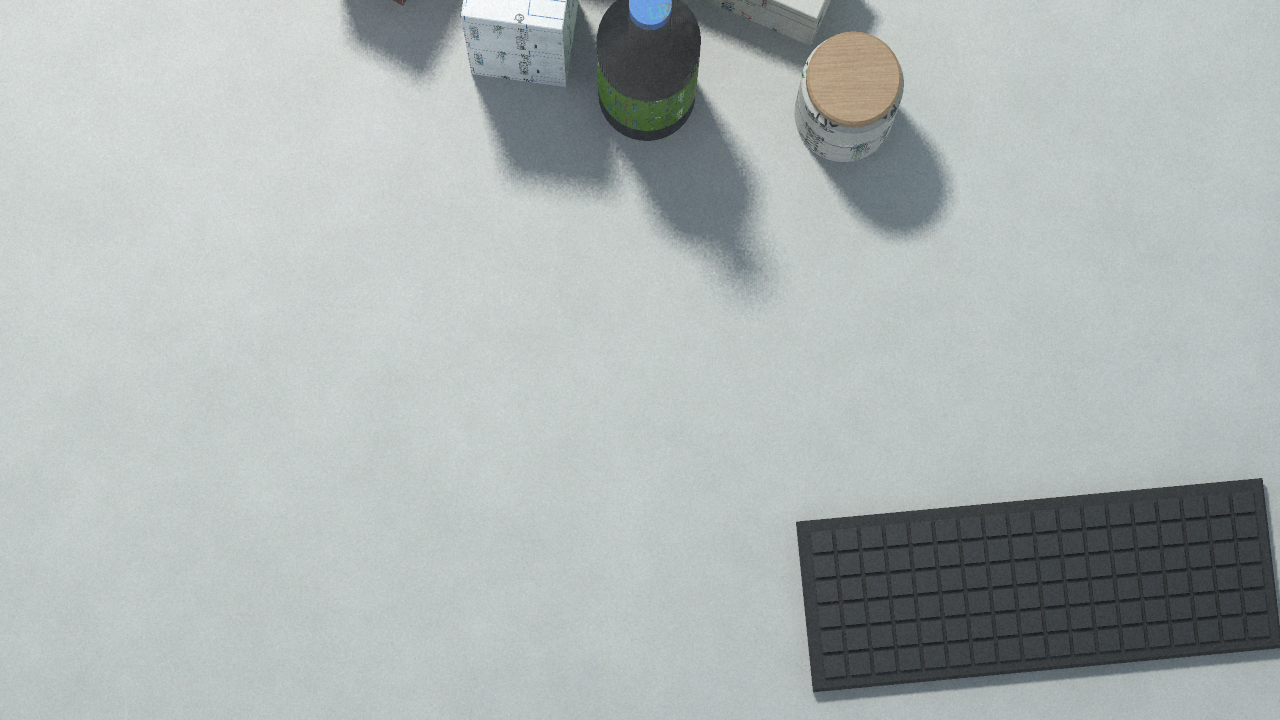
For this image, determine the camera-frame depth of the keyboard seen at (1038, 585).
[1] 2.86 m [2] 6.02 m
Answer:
1
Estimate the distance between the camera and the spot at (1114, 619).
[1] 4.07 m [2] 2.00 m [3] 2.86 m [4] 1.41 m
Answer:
3
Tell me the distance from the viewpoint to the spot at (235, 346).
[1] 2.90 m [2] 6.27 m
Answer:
1
